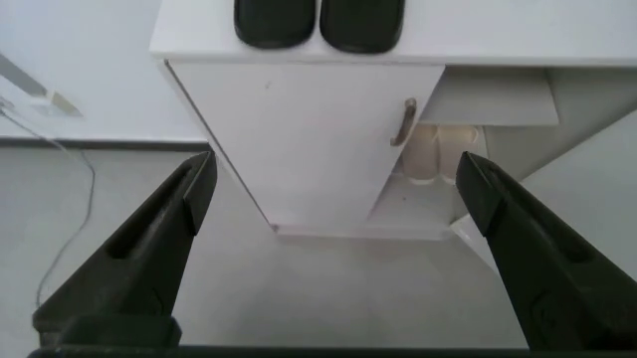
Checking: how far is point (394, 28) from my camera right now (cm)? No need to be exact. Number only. 27
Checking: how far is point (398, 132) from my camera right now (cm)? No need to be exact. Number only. 39
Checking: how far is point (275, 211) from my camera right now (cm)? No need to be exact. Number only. 74
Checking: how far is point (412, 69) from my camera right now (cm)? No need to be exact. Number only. 29
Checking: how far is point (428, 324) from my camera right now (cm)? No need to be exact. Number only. 95
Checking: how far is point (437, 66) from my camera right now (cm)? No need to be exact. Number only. 29
